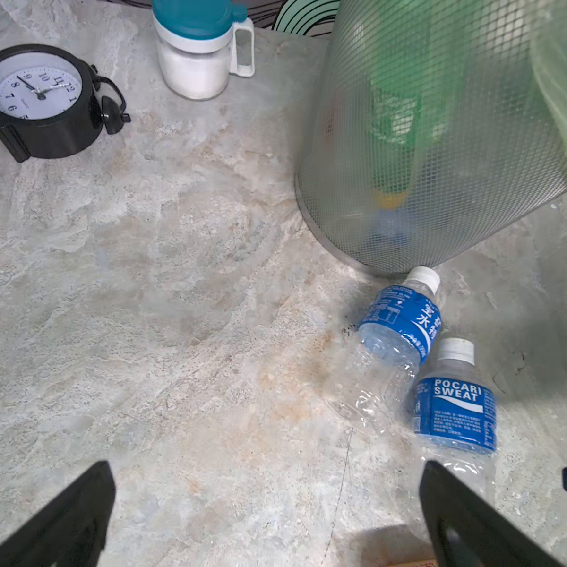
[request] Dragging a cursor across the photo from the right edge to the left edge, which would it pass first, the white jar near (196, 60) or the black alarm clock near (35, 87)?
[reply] the white jar
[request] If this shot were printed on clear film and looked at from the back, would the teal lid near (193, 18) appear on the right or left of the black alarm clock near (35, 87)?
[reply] left
